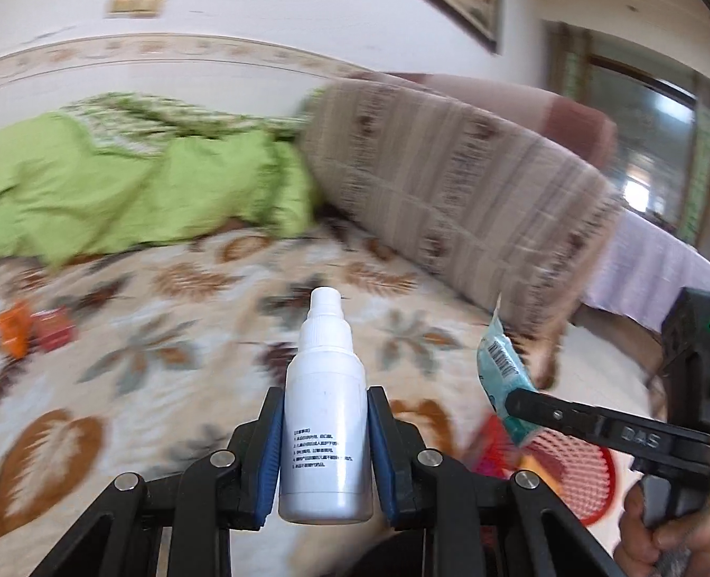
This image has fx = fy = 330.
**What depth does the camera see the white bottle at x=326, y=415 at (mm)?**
96

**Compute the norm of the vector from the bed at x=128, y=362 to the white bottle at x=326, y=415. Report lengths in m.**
0.334

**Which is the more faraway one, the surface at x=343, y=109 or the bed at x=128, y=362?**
surface at x=343, y=109

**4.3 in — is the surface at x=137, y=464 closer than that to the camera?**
no

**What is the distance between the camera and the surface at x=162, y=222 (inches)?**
24.1

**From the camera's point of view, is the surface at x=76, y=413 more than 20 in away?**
no

